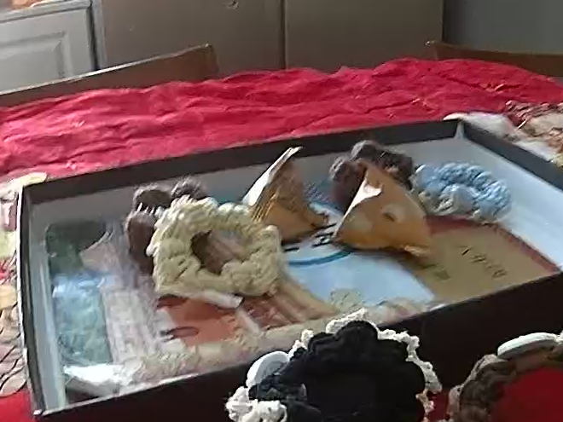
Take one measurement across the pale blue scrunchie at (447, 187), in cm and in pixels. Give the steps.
Actual span ≈ 6.3 cm
Edge pixels: (412, 184), (510, 197)
Apparent span = √((510 - 412)² + (197 - 184)²) = 99 px
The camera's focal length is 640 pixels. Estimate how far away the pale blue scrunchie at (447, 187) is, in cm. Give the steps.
Distance from the camera = focal length · actual span / apparent span = 640 · 6.3 / 99 = 40.7 cm
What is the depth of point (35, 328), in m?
0.263
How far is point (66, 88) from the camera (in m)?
0.818
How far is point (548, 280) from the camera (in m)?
0.255
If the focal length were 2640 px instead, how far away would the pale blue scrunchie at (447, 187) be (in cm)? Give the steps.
Distance from the camera = focal length · actual span / apparent span = 2640 · 6.3 / 99 = 168.0 cm
